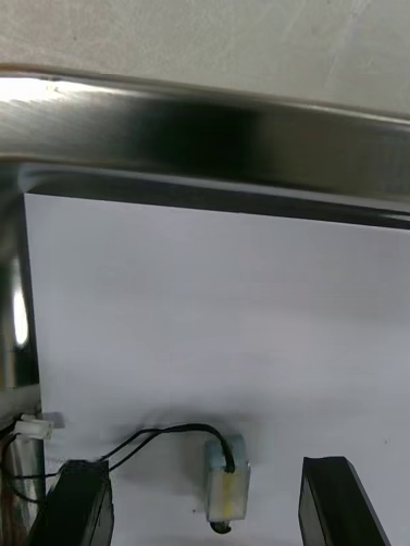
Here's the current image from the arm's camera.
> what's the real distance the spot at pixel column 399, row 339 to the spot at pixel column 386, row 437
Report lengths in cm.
Close to 3.3 cm.
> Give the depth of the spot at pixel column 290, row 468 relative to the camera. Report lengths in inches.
4.8 in, roughly.
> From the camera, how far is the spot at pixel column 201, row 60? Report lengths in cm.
8.2 cm.
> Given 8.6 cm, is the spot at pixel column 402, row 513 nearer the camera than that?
no
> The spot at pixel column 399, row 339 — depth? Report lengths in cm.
The spot at pixel column 399, row 339 sits about 10.6 cm away.
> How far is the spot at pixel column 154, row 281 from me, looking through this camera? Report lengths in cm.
About 9.5 cm from the camera.
